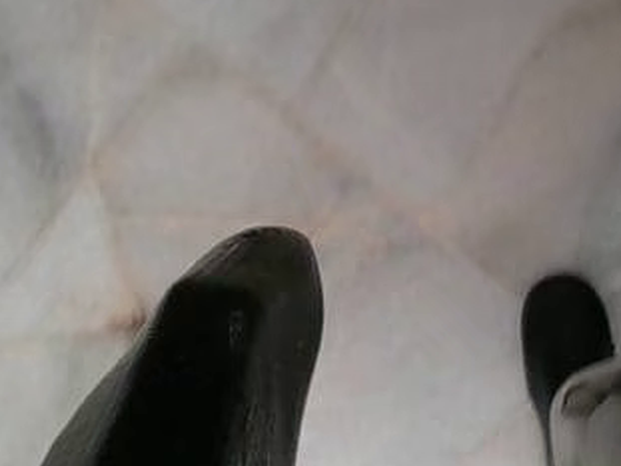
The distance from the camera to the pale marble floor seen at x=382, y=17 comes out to 66 cm.
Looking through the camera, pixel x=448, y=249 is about 65 cm away.
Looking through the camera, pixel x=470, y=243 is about 65 cm away.
